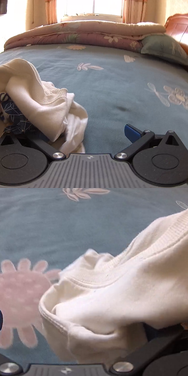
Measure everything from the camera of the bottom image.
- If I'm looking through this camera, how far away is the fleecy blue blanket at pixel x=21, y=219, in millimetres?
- Depth: 329 mm.
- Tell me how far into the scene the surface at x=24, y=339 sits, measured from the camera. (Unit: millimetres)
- That's 194 mm.
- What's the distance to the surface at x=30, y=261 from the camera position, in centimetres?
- Roughly 26.6 cm from the viewpoint.
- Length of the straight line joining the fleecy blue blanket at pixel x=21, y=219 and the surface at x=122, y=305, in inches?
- Roughly 11.7 in in a straight line.
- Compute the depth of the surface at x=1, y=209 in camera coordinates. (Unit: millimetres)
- It's about 344 mm away.
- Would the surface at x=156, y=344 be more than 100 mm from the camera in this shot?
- nope
